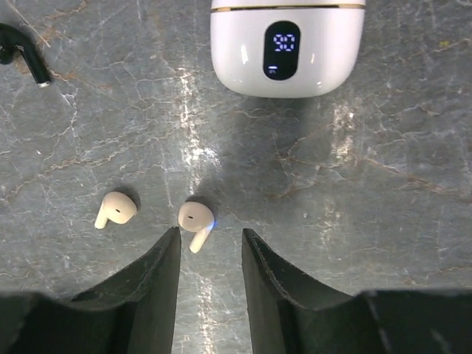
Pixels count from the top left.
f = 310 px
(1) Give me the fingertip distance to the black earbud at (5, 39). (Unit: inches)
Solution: 5.1 in
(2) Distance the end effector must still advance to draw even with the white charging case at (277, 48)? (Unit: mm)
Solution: 25 mm
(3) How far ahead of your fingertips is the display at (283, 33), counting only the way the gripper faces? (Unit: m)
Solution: 0.027 m
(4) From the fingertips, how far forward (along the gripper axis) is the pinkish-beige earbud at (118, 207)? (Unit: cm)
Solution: 1.8 cm
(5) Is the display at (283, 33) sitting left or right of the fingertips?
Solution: right
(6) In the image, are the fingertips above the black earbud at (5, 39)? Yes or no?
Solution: no
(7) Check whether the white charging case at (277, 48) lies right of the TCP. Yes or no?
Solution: yes
